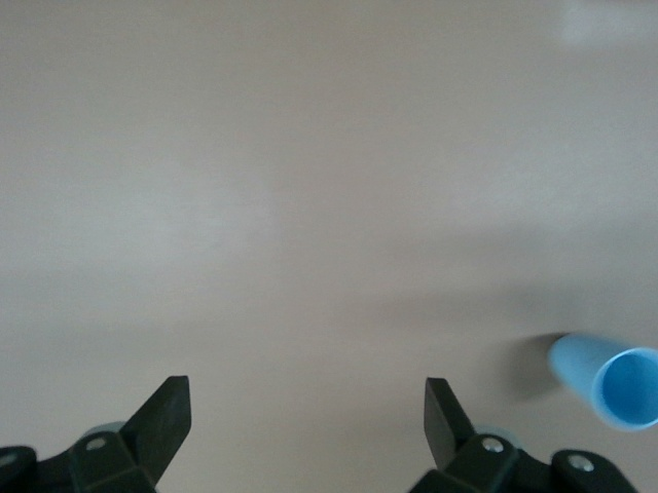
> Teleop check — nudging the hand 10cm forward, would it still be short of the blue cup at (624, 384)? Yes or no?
Yes
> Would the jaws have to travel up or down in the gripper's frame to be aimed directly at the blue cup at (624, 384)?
Down
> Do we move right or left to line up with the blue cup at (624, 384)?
Right
